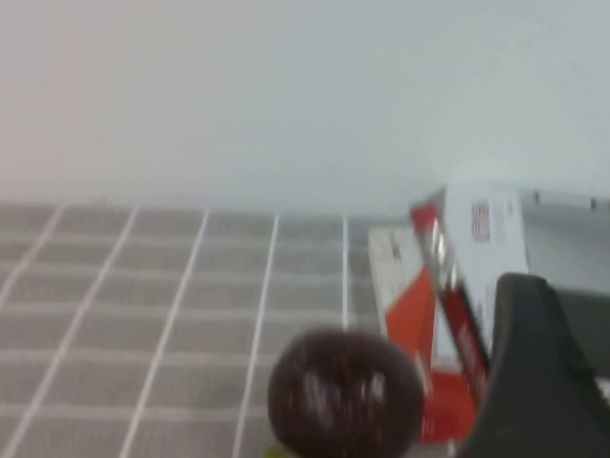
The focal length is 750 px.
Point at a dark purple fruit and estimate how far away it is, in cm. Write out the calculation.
Location: (344, 389)
Endpoints: (269, 393), (422, 393)
Size in the image = 422 - 269 = 153 px
Actual size ~ 6.3 cm
Distance from the camera = focal length * actual size / size in the image = 750 * 6.3 / 153 = 30.9 cm
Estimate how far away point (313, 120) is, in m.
0.521
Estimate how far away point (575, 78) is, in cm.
51.1
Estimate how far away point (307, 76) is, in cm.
50.6
